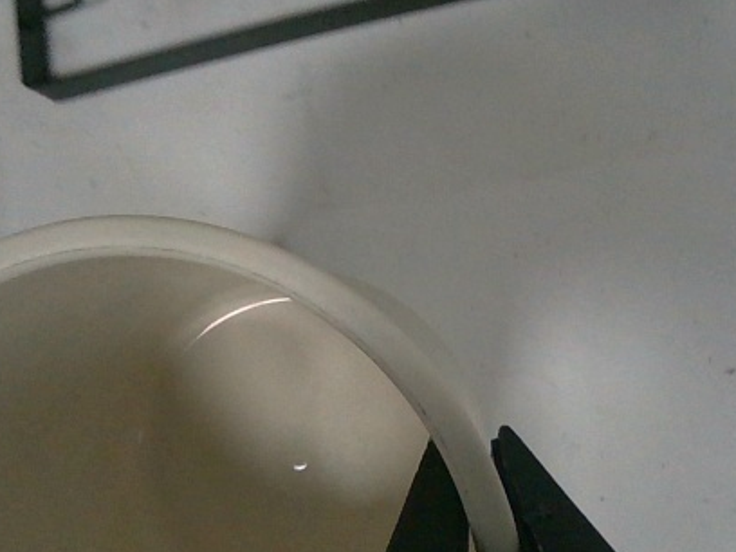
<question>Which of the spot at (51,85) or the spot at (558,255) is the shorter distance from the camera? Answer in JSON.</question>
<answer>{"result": "spot at (558,255)"}</answer>
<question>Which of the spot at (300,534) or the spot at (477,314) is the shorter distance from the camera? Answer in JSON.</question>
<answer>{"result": "spot at (300,534)"}</answer>
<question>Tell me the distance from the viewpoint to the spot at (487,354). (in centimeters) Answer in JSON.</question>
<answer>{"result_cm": 21}</answer>
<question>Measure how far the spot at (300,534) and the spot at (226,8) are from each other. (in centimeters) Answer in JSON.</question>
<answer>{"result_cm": 17}</answer>
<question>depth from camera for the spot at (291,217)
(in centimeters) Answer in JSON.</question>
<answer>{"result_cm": 22}</answer>
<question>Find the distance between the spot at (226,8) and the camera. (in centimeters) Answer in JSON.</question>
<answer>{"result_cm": 24}</answer>
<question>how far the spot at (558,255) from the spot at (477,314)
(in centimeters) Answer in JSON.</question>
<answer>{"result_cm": 3}</answer>
